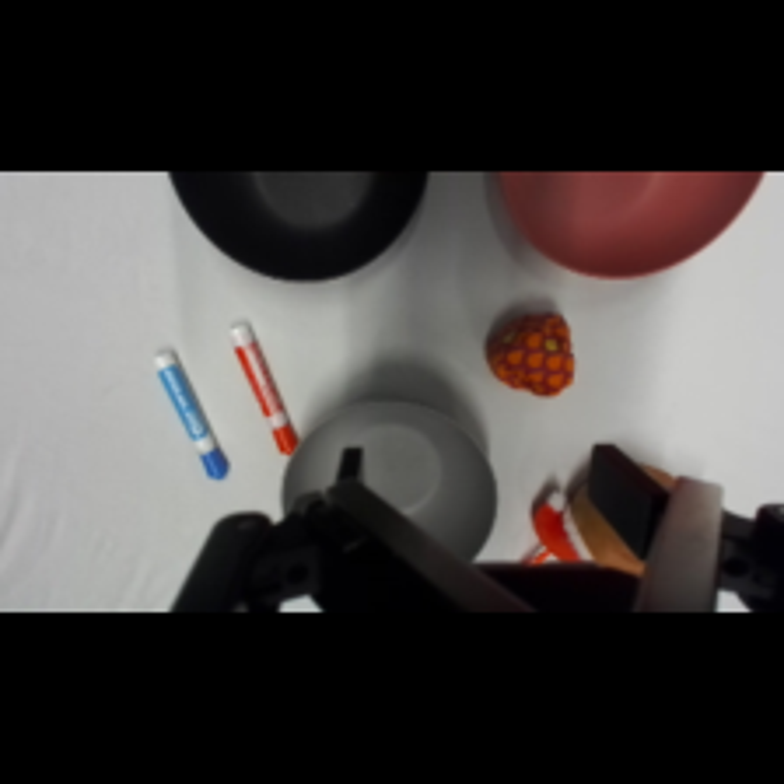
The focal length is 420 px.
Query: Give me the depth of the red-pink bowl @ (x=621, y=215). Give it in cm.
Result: about 33.1 cm
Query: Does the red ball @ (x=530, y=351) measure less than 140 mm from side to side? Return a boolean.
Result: true
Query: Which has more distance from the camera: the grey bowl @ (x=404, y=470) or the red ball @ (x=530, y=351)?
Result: the grey bowl
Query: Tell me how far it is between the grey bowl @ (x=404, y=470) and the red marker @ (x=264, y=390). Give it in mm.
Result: about 145 mm
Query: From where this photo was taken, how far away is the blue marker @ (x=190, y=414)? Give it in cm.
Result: about 37.2 cm
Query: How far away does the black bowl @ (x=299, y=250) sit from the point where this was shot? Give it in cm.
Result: about 33.2 cm
